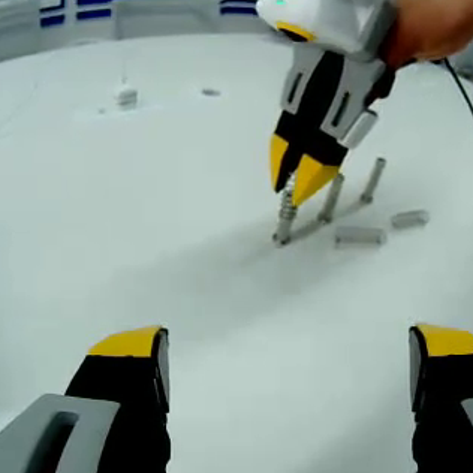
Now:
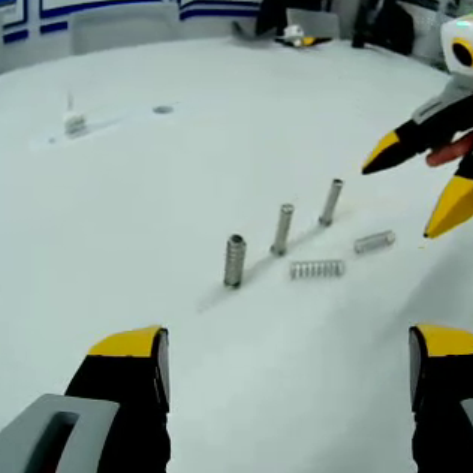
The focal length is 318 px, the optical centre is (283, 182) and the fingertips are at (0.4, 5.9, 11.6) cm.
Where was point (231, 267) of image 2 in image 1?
[281, 223]
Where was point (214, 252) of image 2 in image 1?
[262, 212]
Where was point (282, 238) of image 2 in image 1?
[329, 207]
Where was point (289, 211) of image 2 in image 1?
[341, 180]
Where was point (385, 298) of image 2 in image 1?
[417, 273]
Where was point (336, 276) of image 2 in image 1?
[376, 244]
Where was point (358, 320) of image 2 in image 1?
[392, 292]
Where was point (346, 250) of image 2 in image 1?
[385, 224]
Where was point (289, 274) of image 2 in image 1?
[334, 239]
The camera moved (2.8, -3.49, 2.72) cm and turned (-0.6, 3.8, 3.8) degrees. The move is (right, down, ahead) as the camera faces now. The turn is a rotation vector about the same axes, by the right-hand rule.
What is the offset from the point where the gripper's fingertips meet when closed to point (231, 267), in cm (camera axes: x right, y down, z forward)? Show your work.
Match in image 1: (281, 223)
Lens distortion: small
With the camera's turn undone = (281, 223) rotated by (0.6, -3.8, -3.8) degrees = (263, 220)
Shift in y = 220 - 267 = -47 px
Pixels from centre = 220 - 182 = 38 px
Depth = (focal length * move down - pixels from centre * move ahead) / shift = (318 * (-3.49) - 38 * 2.72) / (-47) = (-1109.82 - 103.36) / (-47) = -1213.18 / (-47) = 25.8 cm
Right of the camera: about -4.4 cm
Down from the camera: about 7.1 cm
From the fingertips = (right, down, depth) - fingertips = (-4.4, 7.1, 25.8) - (0.4, 5.9, 11.6) = (-4.8, 1.2, 14.2) cm
Would the fingertips close on that exact spot? no
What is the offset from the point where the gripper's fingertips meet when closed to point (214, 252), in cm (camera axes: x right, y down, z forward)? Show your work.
Match in image 1: (262, 212)
Lens distortion: small
With the camera's turn undone = (262, 212) rotated by (0.6, -3.8, -3.8) degrees = (243, 211)
Shift in y = 211 - 252 = -41 px
Pixels from centre = 211 - 182 = 29 px
Depth = (focal length * move down - pixels from centre * move ahead) / shift = (318 * (-3.49) - 29 * 2.72) / (-41) = (-1109.82 - 78.88) / (-41) = -1188.7 / (-41) = 29.0 cm
Right of the camera: about -6.5 cm
Down from the camera: about 6.6 cm
From the fingertips = (right, down, depth) - fingertips = (-6.5, 6.6, 29.0) - (0.4, 5.9, 11.6) = (-6.9, 0.7, 17.4) cm
Would the fingertips close on that exact spot? no
